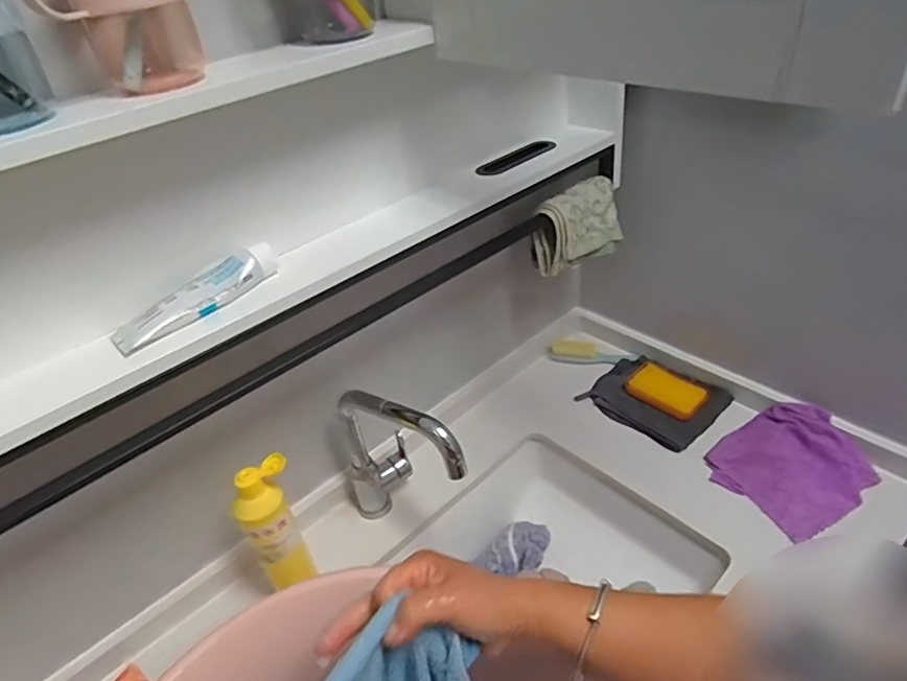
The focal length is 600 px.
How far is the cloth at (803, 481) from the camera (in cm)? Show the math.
Endpoints: (747, 421), (838, 521)
Physical size ≈ 18.2 cm
Apparent size = √((838 - 747)² + (521 - 421)²) = 135 px
Distance = focal length × physical size / apparent size = 600 × 18.2 / 135 = 80.9 cm
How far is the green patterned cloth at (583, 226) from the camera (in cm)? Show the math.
Endpoints: (532, 244), (617, 209)
Physical size ≈ 13.1 cm
Apparent size = √((617 - 532)² + (244 - 209)²) = 92 px
Distance = focal length × physical size / apparent size = 600 × 13.1 / 92 = 85.4 cm
